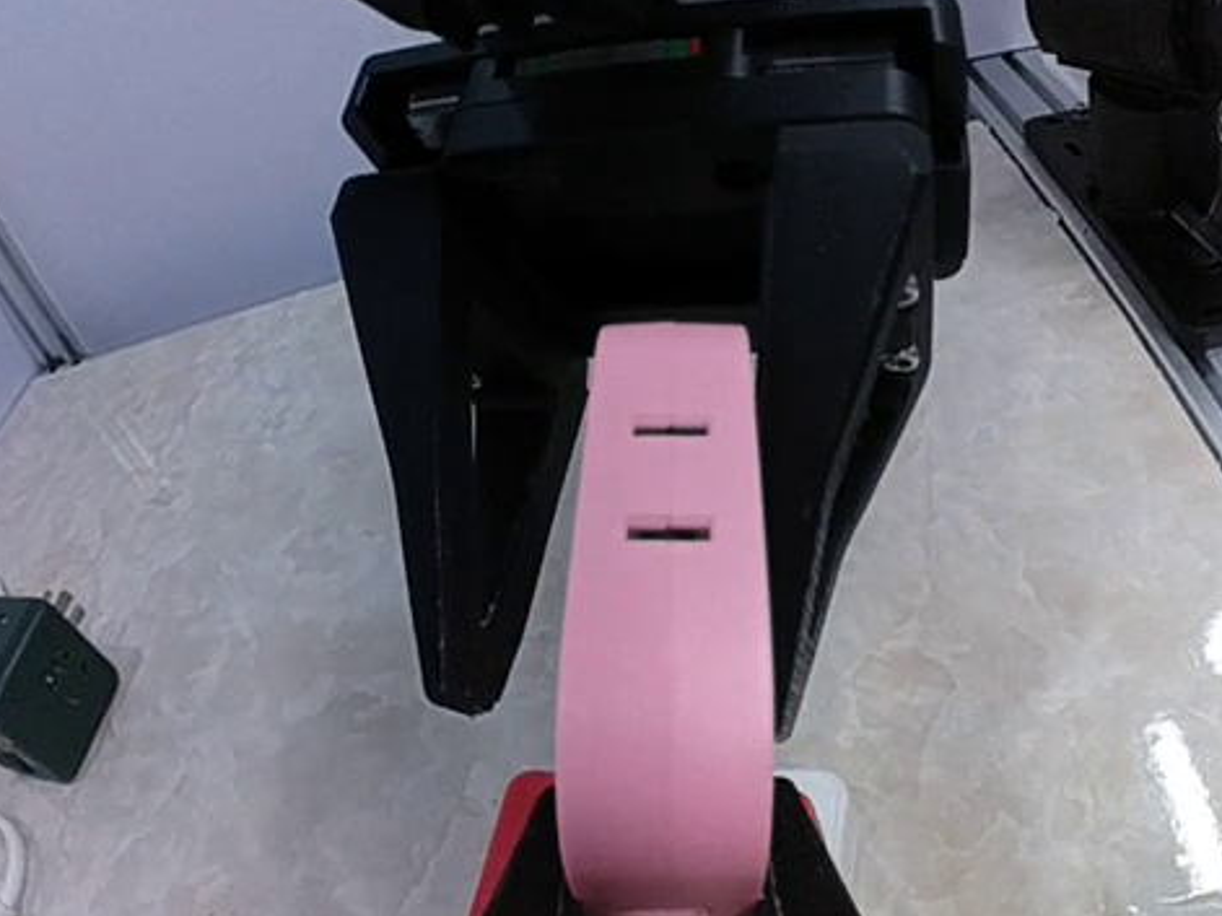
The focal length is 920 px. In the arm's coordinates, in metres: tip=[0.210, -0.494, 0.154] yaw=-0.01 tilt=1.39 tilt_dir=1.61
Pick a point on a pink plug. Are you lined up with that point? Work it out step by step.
Pink plug: pixel (655, 650)
Going straight down, the gripper lands at: (662, 818)
Gap right in the picture: about 0.010 m
Gap up in the picture: about -0.004 m
Picture right, in the arm's axes = (cos(yaw), sin(yaw)) = (cos(-0.01), sin(-0.01)) = (1.000, -0.010)
Picture up, in the arm's axes = (-sin(yaw), cos(yaw)) = (0.010, 1.000)
Move = gap right * picture right + gap up * picture up = 0.010 * (1.000, -0.010) + (-0.004) * (0.010, 1.000) = (0.010, -0.004) m
New position = tip + move = (0.210, -0.494) + (0.010, -0.004) = (0.220, -0.498) m
Distance to move = sqrt(0.010^2 + (-0.004)^2) = 0.011 m
Lined up (within 0.02 m)? 0.011 < 0.02, so yes
